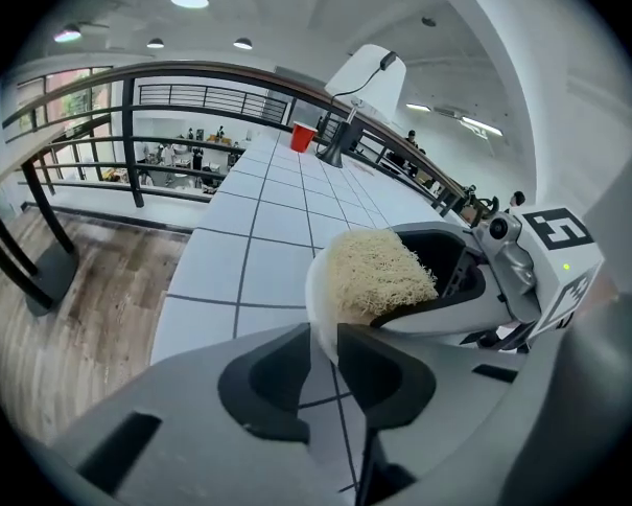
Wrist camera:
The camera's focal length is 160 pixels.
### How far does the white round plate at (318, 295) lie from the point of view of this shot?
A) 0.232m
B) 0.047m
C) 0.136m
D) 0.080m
C) 0.136m

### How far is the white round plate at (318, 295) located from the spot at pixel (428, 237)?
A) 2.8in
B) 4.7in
B) 4.7in

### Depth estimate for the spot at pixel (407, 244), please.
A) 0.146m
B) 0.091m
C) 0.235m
A) 0.146m

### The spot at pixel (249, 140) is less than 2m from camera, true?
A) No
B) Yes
A) No

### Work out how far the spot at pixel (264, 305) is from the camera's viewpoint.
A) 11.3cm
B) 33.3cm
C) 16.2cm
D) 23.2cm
A) 11.3cm

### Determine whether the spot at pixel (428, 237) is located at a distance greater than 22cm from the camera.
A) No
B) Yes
A) No

